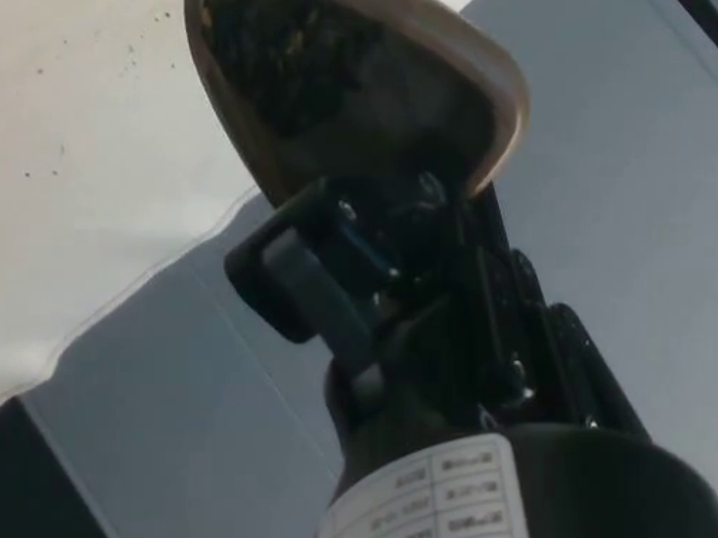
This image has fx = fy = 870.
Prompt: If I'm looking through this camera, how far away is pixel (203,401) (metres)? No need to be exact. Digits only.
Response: 1.3

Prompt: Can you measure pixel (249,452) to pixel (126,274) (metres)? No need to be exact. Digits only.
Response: 0.7

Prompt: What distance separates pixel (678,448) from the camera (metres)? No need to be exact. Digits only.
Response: 1.2

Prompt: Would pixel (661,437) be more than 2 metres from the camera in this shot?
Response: no

